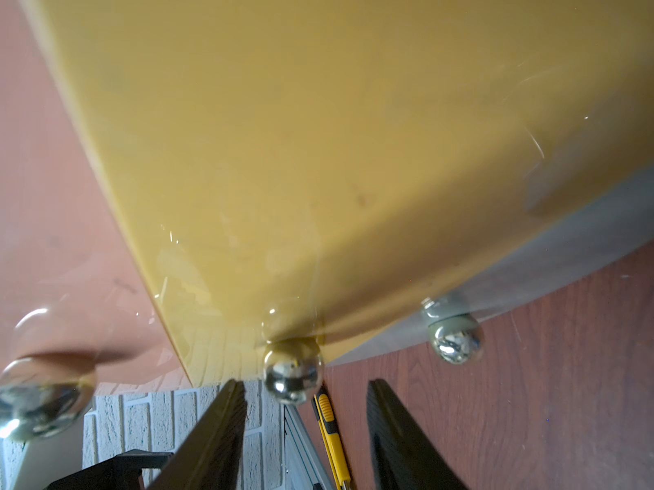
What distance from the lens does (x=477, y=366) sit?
18.4 centimetres

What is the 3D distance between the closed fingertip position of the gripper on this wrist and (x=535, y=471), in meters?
0.145

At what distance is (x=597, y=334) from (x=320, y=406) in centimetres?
34.3

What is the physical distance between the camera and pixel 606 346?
0.419 feet

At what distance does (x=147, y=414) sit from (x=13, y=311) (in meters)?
0.630

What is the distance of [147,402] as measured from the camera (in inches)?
20.87

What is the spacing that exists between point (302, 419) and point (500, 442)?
1.431ft

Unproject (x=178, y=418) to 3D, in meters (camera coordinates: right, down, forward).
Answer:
(-0.309, 0.334, 0.553)

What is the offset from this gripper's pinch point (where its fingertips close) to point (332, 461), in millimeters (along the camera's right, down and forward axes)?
(12, 208, 261)

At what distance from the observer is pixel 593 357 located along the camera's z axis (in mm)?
132

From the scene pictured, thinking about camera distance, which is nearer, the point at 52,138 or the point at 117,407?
the point at 52,138

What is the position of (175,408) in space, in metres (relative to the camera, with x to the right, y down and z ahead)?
(-0.314, 0.314, 0.550)

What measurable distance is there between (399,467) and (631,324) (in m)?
0.117

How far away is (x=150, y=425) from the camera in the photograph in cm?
53.1

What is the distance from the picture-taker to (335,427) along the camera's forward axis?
37.6cm

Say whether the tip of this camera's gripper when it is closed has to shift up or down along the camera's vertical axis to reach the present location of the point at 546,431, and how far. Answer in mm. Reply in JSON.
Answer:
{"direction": "down", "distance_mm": 40}

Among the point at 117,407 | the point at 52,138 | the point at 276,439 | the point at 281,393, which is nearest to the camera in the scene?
the point at 52,138

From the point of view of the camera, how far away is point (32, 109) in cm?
3.6

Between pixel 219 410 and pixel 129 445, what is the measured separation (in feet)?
2.160

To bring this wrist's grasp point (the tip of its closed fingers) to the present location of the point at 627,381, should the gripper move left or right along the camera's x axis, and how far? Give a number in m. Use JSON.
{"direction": "right", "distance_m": 0.129}

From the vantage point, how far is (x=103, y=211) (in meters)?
0.045

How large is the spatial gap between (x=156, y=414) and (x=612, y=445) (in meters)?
0.664

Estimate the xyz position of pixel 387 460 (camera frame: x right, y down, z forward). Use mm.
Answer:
(17, 58, 82)

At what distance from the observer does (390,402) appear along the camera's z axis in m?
0.083

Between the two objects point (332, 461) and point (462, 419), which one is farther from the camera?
point (332, 461)

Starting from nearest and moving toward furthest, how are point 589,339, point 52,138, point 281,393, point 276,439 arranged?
1. point 52,138
2. point 281,393
3. point 589,339
4. point 276,439

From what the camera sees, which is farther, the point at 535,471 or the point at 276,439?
the point at 276,439
